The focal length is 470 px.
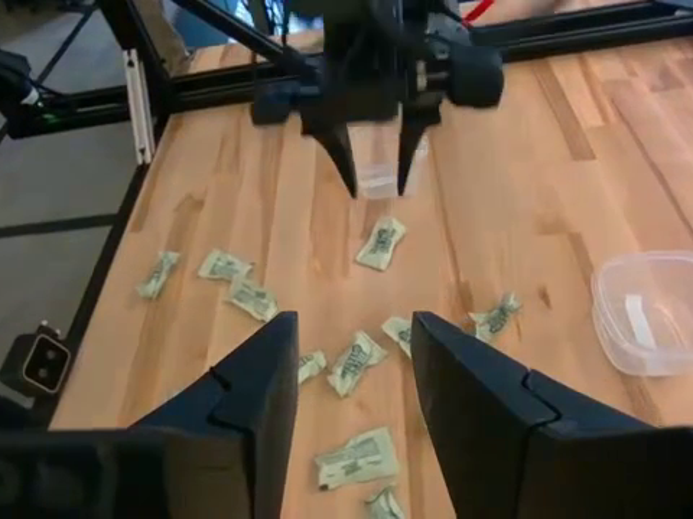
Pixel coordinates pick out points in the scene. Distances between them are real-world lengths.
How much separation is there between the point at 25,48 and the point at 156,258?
10.998 feet

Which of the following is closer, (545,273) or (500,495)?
(500,495)

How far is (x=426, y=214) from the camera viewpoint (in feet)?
1.624

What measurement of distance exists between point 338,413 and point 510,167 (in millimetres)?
319

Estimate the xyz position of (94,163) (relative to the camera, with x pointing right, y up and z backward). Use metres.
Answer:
(-1.147, 0.436, -2.064)

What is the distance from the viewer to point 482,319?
1.335 feet

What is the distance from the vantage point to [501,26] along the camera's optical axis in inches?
25.65

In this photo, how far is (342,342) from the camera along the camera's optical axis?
419 mm

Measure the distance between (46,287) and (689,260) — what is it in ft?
6.093

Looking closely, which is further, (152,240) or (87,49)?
(87,49)

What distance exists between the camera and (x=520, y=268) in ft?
1.440

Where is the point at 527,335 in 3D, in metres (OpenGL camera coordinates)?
(0.149, -0.063, -0.399)

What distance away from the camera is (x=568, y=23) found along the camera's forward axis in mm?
636

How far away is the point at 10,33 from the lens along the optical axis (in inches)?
122.91

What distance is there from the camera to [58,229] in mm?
1824

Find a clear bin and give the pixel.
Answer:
(376, 182)

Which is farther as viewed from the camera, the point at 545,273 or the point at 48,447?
the point at 545,273

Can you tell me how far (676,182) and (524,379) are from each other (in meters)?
0.501
